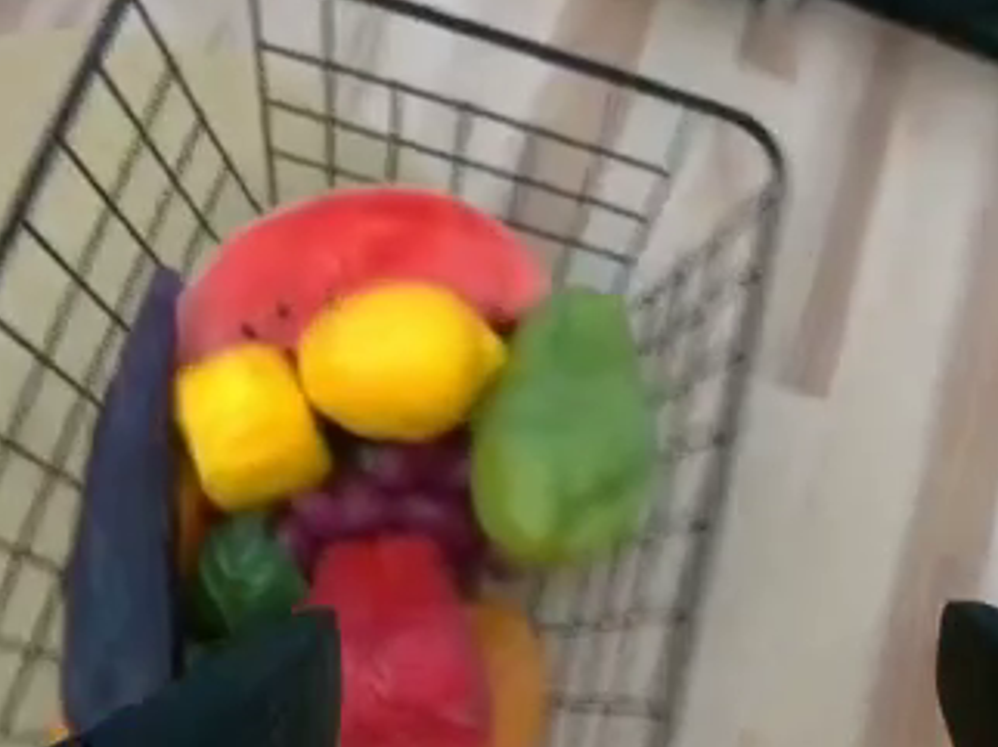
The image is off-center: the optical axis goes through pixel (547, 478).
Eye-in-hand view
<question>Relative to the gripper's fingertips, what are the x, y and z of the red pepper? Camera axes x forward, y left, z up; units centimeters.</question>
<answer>(17.5, 4.9, -3.6)</answer>
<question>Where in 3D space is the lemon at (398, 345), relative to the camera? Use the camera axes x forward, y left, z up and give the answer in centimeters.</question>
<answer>(33.4, 5.0, 4.4)</answer>
